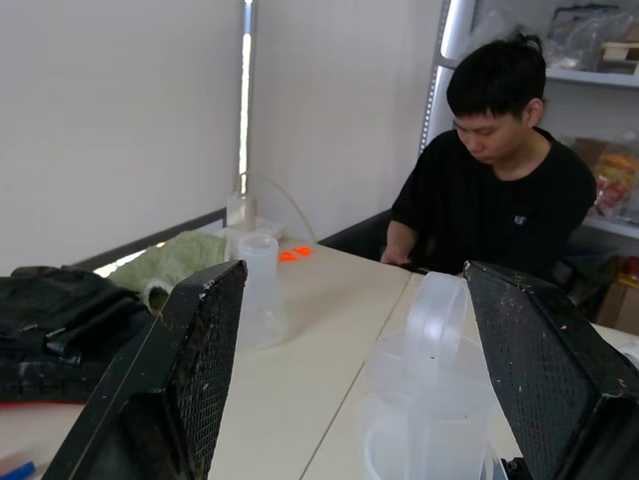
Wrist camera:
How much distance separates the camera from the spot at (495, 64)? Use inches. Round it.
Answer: It's about 30 in away.
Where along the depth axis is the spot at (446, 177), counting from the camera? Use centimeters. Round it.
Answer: 101 cm from the camera.
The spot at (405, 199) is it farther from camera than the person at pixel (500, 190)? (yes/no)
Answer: Yes.
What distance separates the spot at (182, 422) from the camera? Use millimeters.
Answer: Its depth is about 62 mm.
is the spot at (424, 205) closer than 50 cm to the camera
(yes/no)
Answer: No.
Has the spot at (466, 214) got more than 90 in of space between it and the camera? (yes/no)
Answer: No.
